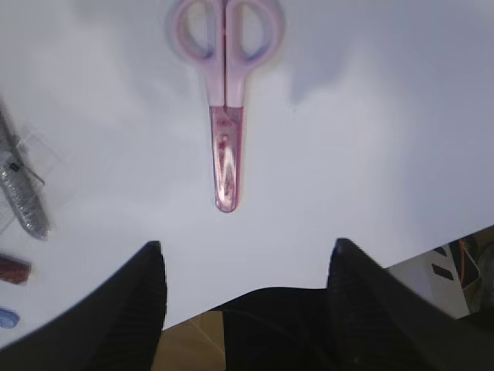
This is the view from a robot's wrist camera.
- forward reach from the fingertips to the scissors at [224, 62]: 0.100 m
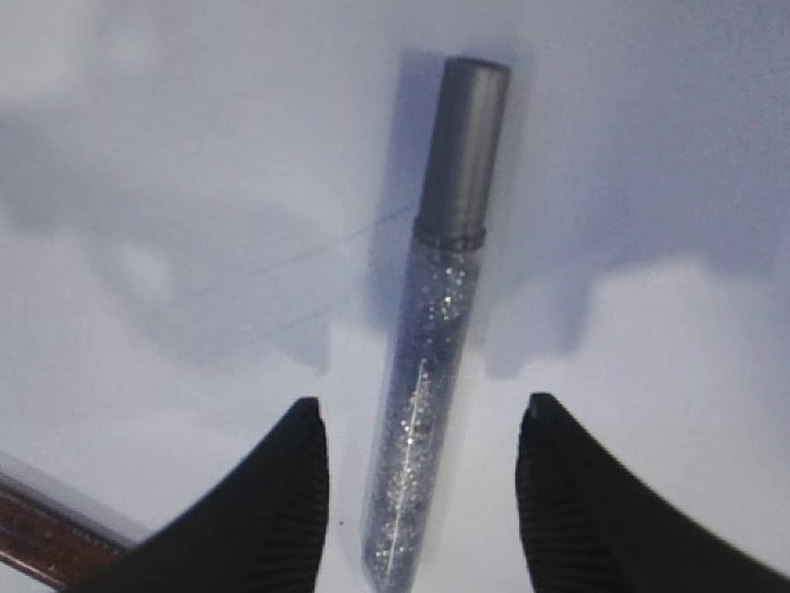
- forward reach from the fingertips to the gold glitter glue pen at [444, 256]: 0.014 m
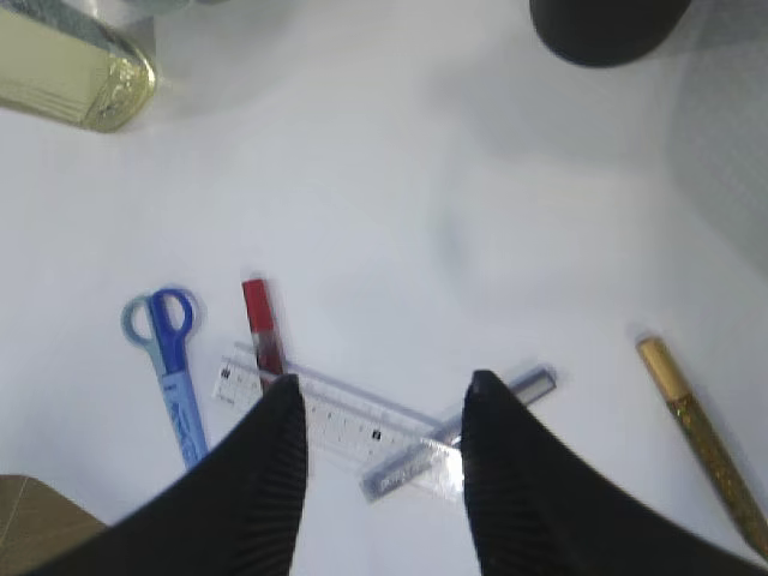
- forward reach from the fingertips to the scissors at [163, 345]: 0.227 m
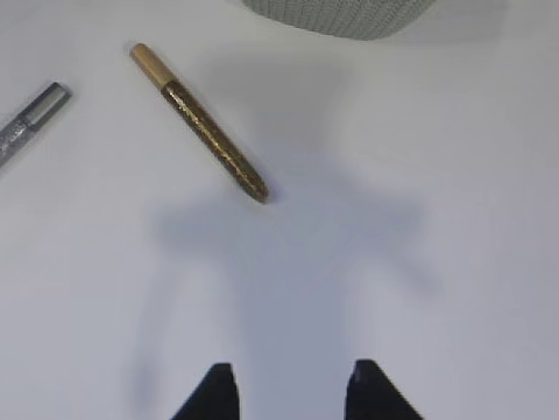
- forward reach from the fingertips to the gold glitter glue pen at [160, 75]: 0.289 m
